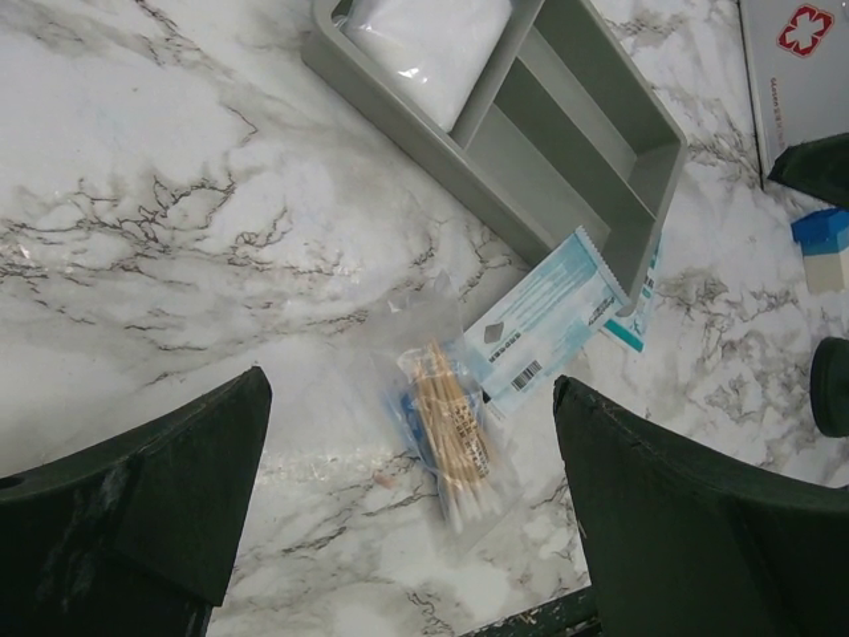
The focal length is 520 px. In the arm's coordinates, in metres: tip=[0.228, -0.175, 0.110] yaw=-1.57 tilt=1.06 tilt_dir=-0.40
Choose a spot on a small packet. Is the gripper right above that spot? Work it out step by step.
Small packet: at (434, 398)
Going straight down, the gripper lands at: (287, 378)
Offset right in the image ≈ 0.071 m
Offset up in the image ≈ -0.011 m
Image right, in the arm's axes = (cos(yaw), sin(yaw)) = (cos(-1.57), sin(-1.57)) = (0.001, -1.000)
Image up, in the arm's axes = (-sin(yaw), cos(yaw)) = (1.000, 0.001)
Move = offset right · image right + offset up · image up = 0.071 · (0.001, -1.000) + (-0.011) · (1.000, 0.001) = (-0.011, -0.071) m
New position = tip + move = (0.228, -0.175) + (-0.011, -0.071) = (0.217, -0.246) m
Distance to move = √((-0.011)² + (-0.071)²) = 0.072 m
Lined up (within 0.02 m)? 0.072 ≥ 0.02, so no
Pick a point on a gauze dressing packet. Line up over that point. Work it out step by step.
Gauze dressing packet: at (523, 344)
Going straight down, the gripper lands at: (287, 378)
Offset right in the image ≈ 0.132 m
Offset up in the image ≈ 0.016 m
Image right, in the arm's axes = (cos(yaw), sin(yaw)) = (cos(-1.57), sin(-1.57)) = (0.001, -1.000)
Image up, in the arm's axes = (-sin(yaw), cos(yaw)) = (1.000, 0.001)
Move = offset right · image right + offset up · image up = 0.132 · (0.001, -1.000) + 0.016 · (1.000, 0.001) = (0.016, -0.132) m
New position = tip + move = (0.228, -0.175) + (0.016, -0.132) = (0.244, -0.307) m
Distance to move = √(0.016² + (-0.132)²) = 0.133 m
Lined up to begin with (within 0.02 m)? 0.133 ≥ 0.02, so no
